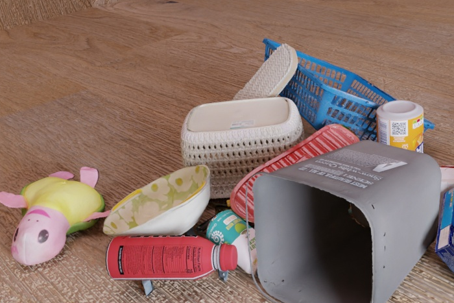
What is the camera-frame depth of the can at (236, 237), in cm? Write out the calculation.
Edge pixels: (208, 224), (255, 268)
Physical size across the view ≈ 9.5 cm
Apparent size = √((255 - 208)² + (268 - 224)²) = 64 px
Focal length ≈ 600 px
Distance from the camera = focal length · physical size / apparent size = 600 · 9.5 / 64 = 89.1 cm
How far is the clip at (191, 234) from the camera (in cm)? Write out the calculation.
Edge pixels: (142, 284), (228, 271)
Physical size across the view ≈ 13.2 cm
Apparent size = √((228 - 142)² + (284 - 271)²) = 87 px
Distance from the camera = focal length · physical size / apparent size = 600 · 13.2 / 87 = 91.0 cm
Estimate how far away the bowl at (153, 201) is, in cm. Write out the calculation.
Edge pixels: (103, 231), (210, 177)
Physical size across the view ≈ 19.0 cm
Apparent size = √((210 - 103)² + (231 - 177)²) = 120 px
Distance from the camera = focal length · physical size / apparent size = 600 · 19.0 / 120 = 95.0 cm
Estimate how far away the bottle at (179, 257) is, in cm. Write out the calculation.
Edge pixels: (105, 257), (237, 257)
Physical size across the view ≈ 18.3 cm
Apparent size = 237 - 105 = 132 px
Distance from the camera = focal length · physical size / apparent size = 600 · 18.3 / 132 = 83.2 cm
